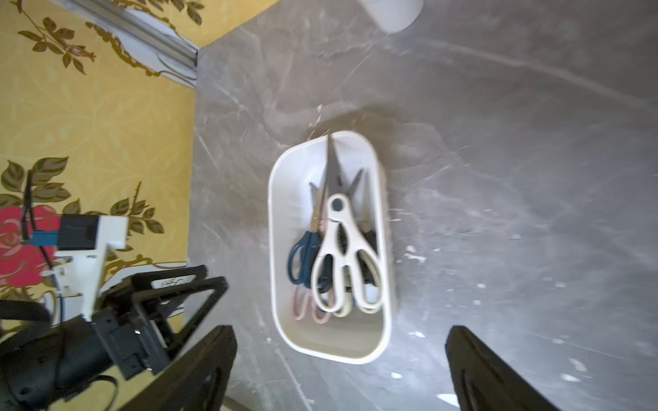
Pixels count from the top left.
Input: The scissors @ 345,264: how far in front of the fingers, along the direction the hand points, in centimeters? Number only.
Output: 15.4
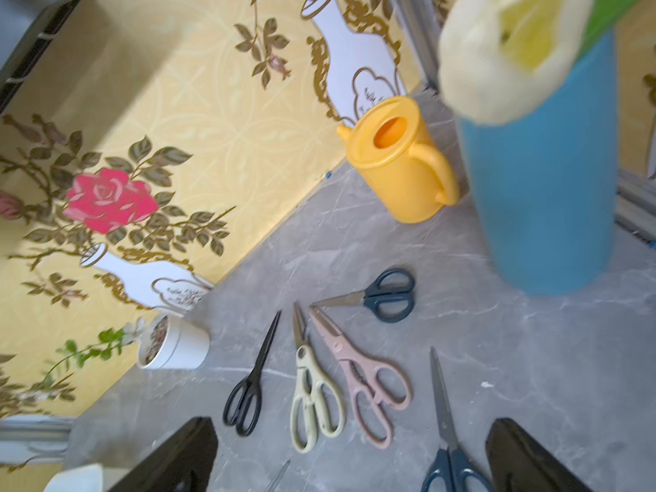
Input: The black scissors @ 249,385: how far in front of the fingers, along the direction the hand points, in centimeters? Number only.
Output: 26.1
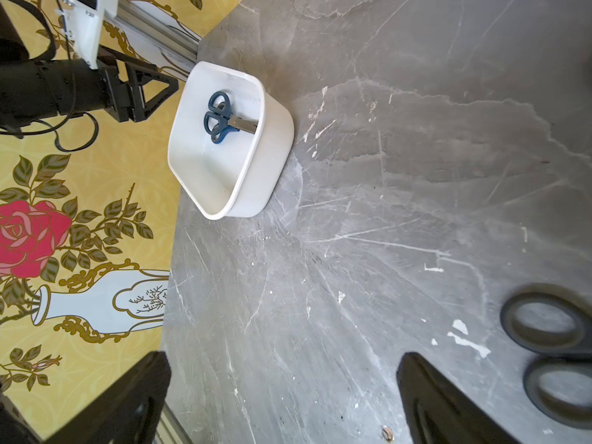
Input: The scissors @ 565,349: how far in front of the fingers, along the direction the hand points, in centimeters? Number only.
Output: 3.2
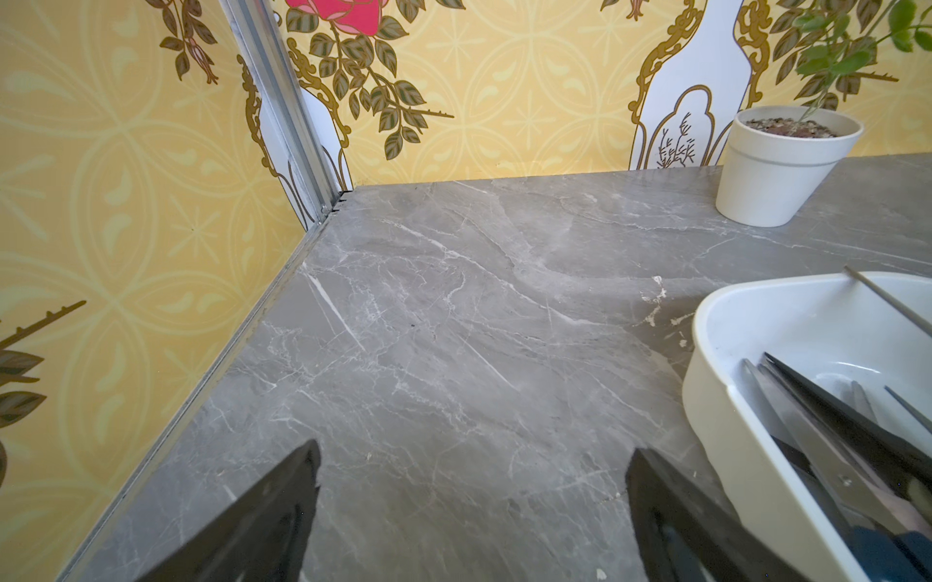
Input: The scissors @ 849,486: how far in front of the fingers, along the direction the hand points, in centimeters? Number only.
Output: 3.1
